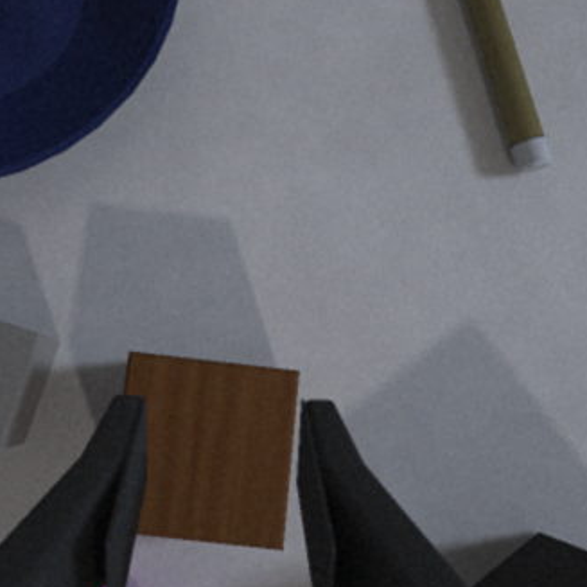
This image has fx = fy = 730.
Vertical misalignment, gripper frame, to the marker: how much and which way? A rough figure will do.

up by 6 cm

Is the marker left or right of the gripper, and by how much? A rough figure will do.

right by 9 cm

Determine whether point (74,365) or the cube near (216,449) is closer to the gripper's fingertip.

the cube near (216,449)

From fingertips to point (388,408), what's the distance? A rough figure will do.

13 cm

